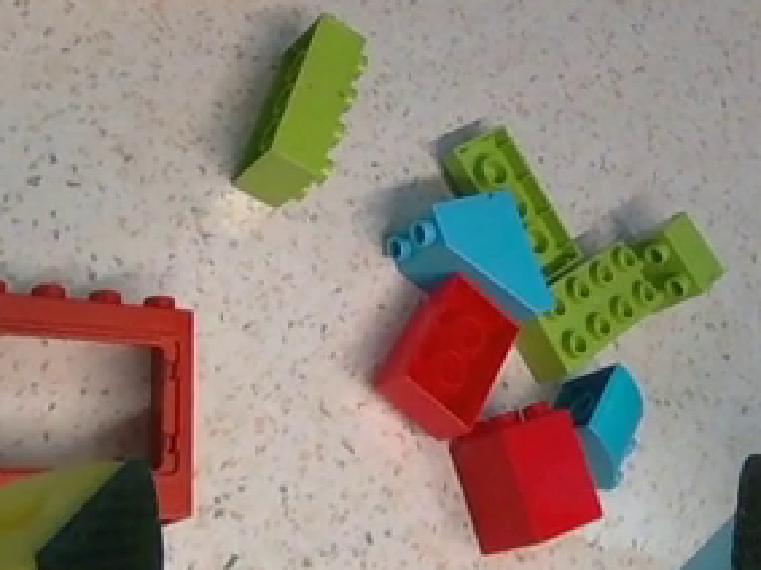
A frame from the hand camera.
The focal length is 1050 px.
Which direction, left or right, would the green brick at <606, 297> need to go to end up on the other side of the green lego at <289, 157> as seen by the camera? Format: JSON
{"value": "left"}
Turn the photo upside down with a half-turn. Is the green lego at <289, 157> then to the right or left of the green brick at <606, 297>? Format: JSON
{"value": "right"}
